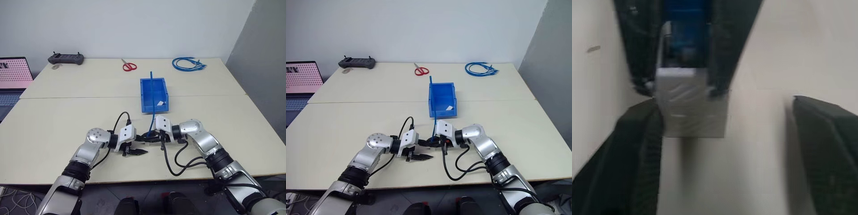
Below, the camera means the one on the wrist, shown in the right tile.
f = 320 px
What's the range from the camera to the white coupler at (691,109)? About 8.8 cm
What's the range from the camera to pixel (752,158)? About 10.1 cm
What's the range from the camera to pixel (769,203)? About 9.5 cm
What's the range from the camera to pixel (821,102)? About 9.9 cm
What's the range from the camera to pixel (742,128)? About 10.6 cm
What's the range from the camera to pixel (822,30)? About 12.2 cm
